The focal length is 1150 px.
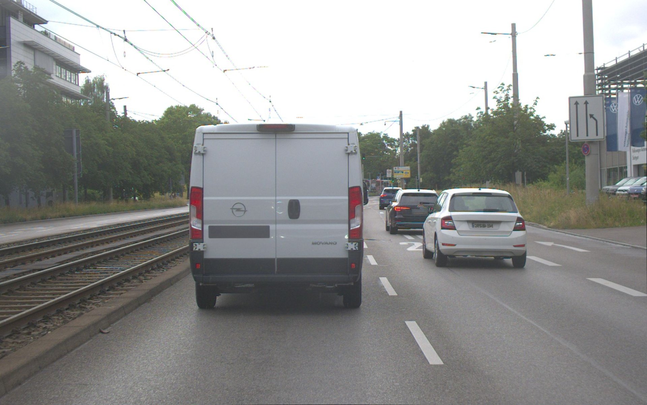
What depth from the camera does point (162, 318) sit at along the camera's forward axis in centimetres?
1311

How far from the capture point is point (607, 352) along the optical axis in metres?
10.5

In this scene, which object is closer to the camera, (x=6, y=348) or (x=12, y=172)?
(x=6, y=348)

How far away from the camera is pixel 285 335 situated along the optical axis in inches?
465

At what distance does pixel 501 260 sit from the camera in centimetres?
2008

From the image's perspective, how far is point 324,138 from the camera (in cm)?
1264

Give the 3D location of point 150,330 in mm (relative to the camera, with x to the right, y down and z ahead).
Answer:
(-1786, 1370, 12057)

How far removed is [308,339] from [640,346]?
10.5 feet

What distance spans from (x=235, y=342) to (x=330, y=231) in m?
2.11

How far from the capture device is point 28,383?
8.67 meters

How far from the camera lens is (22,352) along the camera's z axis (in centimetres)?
1011

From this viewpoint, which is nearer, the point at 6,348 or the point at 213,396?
the point at 213,396

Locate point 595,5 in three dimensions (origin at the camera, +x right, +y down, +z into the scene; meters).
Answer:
(9.76, -6.81, 41.14)

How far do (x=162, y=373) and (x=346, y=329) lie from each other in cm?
330

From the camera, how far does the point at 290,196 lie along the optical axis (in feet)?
41.4

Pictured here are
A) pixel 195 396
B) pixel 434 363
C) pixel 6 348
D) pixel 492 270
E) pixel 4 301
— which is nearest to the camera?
pixel 195 396

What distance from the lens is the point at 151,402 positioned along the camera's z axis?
26.5ft

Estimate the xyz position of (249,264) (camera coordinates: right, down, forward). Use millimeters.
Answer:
(-784, 713, 12605)

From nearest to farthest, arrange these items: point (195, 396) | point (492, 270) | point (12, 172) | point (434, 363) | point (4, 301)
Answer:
1. point (195, 396)
2. point (434, 363)
3. point (4, 301)
4. point (492, 270)
5. point (12, 172)

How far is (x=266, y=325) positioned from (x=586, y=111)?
30.7 meters

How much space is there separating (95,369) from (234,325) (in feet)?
10.1

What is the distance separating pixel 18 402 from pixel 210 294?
4.92 metres

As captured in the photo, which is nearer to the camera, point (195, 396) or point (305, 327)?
point (195, 396)
